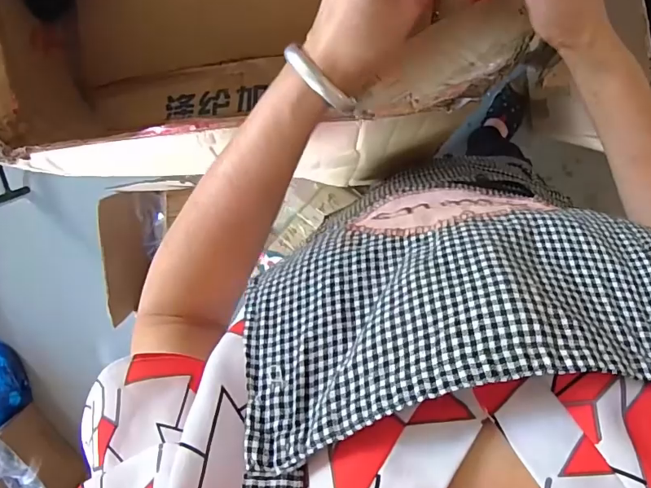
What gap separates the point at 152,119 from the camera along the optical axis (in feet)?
1.901

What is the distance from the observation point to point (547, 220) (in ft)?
0.720

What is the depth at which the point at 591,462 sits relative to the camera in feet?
0.492

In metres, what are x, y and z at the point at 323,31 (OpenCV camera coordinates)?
(-0.007, -0.126, 0.283)

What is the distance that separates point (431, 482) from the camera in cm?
15.9

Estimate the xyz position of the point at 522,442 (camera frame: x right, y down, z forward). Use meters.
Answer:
(0.071, 0.073, 0.164)

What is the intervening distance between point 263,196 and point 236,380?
0.137 metres

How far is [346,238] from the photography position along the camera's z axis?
0.828 ft

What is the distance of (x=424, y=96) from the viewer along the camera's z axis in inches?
15.29

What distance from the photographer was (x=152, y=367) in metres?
0.260

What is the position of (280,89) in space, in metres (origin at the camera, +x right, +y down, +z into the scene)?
(-0.030, -0.093, 0.297)

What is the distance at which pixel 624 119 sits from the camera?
263mm

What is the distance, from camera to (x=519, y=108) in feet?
3.755

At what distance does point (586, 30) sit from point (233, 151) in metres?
0.221
